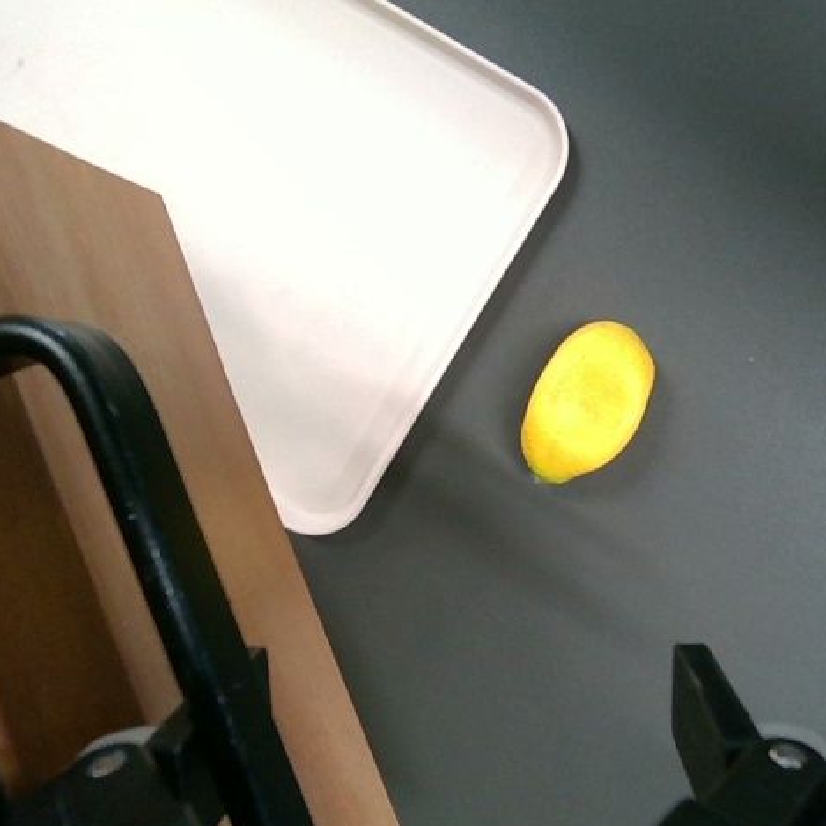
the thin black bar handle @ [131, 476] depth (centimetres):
10.7
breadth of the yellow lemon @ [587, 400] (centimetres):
5.3
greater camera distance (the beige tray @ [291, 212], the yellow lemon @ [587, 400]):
beige tray
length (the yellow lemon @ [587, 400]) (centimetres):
8.5
